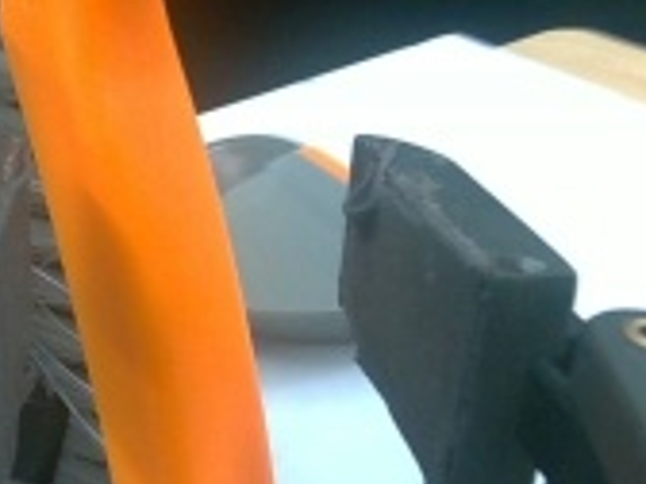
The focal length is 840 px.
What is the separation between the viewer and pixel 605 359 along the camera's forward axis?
0.074m

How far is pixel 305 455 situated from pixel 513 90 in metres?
0.326

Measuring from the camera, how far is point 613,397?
7.1 centimetres

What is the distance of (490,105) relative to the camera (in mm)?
550

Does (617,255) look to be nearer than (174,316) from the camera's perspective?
No

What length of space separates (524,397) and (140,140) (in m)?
0.045

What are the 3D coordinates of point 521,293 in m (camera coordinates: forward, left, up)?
(0.078, -0.016, -0.004)

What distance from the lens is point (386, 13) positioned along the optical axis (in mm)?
1433

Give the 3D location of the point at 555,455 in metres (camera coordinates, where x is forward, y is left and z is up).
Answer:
(0.080, -0.019, -0.019)

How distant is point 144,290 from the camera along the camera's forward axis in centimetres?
9.0

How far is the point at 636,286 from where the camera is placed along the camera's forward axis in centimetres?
40.0

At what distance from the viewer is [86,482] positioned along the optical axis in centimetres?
15.0

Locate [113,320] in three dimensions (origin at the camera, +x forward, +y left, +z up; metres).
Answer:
(0.092, 0.023, -0.009)

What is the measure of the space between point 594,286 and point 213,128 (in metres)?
0.254

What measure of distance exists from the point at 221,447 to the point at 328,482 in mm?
225

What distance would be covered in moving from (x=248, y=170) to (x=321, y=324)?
0.153 meters

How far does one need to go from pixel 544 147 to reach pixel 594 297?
133 mm

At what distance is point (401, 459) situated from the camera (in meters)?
0.320

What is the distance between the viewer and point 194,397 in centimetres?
9.3
